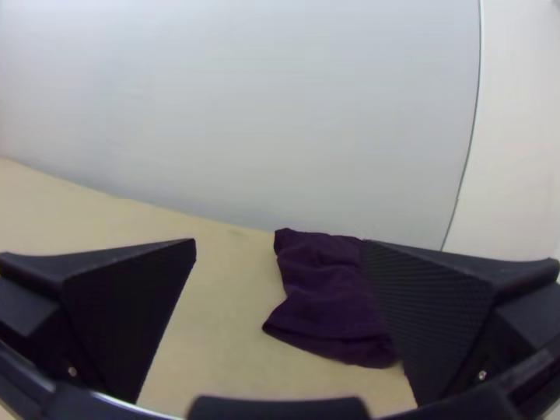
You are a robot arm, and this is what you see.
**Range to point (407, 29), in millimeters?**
About 516 mm.

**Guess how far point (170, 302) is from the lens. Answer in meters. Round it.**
About 0.09 m.

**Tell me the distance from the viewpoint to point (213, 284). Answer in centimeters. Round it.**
35 cm.

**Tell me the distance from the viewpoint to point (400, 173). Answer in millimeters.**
It's about 630 mm away.

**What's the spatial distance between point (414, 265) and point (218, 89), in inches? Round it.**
I get 23 in.

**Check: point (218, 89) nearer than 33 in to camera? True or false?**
true

